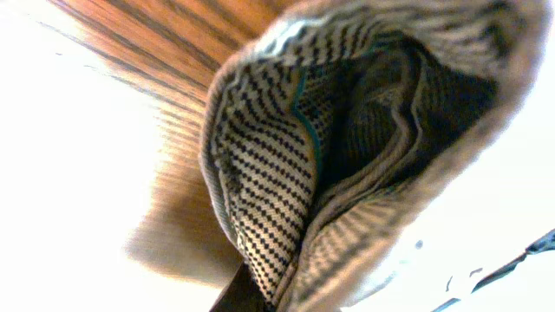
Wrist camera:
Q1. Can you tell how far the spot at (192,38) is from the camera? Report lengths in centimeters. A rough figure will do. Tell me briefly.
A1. Approximately 7 centimeters.

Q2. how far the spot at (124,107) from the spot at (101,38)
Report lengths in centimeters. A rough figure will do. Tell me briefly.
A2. Roughly 2 centimeters in a straight line.

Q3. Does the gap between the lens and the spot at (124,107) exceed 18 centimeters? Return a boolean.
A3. false

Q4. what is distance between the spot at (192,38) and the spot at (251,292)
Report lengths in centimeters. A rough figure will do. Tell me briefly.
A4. Roughly 6 centimeters in a straight line.

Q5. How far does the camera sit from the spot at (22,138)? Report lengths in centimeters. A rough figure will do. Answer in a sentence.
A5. It's about 7 centimeters away.

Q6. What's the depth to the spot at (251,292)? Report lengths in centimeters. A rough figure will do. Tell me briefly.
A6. Roughly 6 centimeters.

